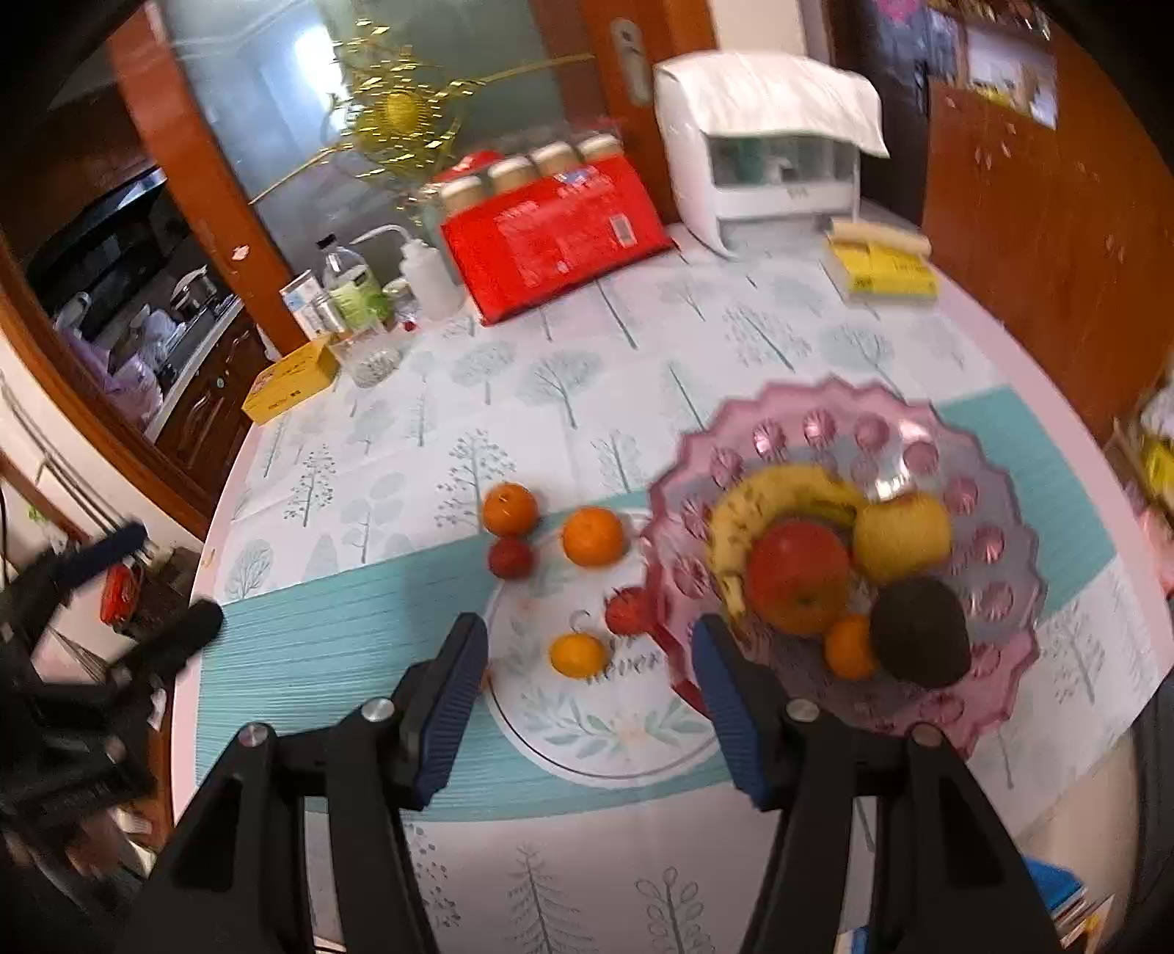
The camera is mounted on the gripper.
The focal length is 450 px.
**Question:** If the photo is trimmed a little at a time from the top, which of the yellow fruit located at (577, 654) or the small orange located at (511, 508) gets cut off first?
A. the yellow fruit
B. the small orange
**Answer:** B. the small orange

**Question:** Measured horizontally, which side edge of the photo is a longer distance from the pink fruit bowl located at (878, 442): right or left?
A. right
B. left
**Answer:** B. left

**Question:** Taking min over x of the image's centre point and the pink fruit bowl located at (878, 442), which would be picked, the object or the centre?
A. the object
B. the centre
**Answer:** B. the centre

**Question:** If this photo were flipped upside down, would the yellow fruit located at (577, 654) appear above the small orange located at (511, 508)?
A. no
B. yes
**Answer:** B. yes

